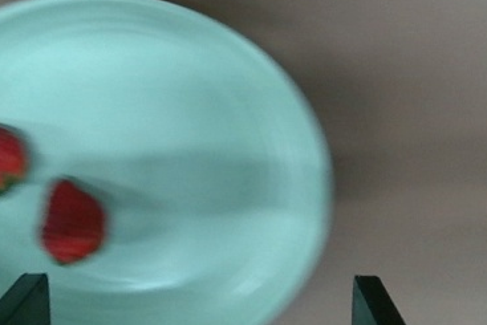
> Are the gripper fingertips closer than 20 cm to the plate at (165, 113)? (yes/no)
yes
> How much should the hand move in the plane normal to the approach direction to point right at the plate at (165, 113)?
2.3 cm left, 4.5 cm up
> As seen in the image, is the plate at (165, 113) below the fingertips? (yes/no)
no
